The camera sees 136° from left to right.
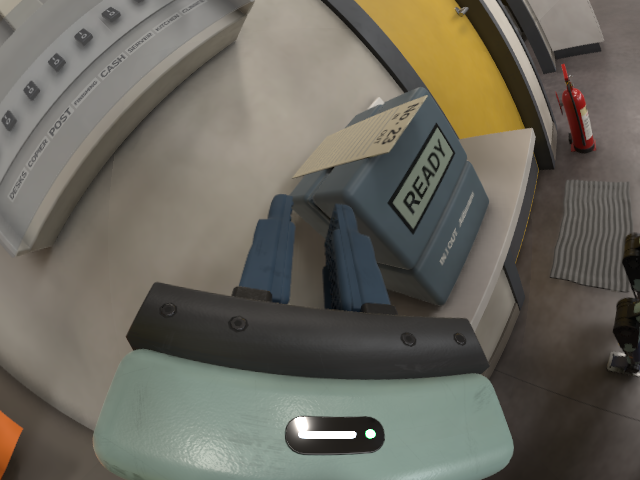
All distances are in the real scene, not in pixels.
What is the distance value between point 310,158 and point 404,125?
172 mm

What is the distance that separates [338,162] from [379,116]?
2.87 inches

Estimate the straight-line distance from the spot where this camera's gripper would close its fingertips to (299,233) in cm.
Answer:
25.4

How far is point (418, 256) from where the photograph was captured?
24.9 cm

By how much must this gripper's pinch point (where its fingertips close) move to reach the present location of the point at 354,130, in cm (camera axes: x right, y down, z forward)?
(4.6, -11.5, 13.9)

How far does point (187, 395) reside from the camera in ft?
0.13

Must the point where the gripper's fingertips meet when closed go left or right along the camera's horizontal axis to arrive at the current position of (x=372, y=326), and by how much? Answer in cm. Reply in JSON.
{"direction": "right", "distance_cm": 2.0}

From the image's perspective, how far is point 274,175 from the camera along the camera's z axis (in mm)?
379

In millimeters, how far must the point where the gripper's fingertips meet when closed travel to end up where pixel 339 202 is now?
69

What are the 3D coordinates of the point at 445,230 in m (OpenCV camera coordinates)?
(0.134, -0.010, 0.268)

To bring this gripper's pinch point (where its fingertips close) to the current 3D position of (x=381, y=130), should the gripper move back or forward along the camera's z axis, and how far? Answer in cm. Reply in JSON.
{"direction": "forward", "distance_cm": 7.7}

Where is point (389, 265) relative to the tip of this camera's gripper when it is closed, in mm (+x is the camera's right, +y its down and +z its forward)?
(81, 38, 131)

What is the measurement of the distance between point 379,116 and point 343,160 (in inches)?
2.80

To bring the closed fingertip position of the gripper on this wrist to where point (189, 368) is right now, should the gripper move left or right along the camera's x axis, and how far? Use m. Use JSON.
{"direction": "left", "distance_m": 0.020}

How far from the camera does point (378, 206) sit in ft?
0.72

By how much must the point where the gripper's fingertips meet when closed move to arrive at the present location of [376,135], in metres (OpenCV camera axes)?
(0.058, -0.085, 0.077)

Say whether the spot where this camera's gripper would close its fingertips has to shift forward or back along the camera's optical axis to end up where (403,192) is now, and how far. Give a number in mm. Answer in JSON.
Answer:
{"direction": "forward", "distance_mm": 78}

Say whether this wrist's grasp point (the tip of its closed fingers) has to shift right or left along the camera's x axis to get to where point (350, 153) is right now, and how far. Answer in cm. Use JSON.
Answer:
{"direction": "right", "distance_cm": 3.5}

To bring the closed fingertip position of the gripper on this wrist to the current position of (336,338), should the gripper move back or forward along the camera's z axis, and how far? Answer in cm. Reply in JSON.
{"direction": "back", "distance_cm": 9.2}

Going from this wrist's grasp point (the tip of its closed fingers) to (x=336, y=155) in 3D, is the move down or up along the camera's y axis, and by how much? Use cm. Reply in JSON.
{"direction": "up", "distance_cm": 7.8}
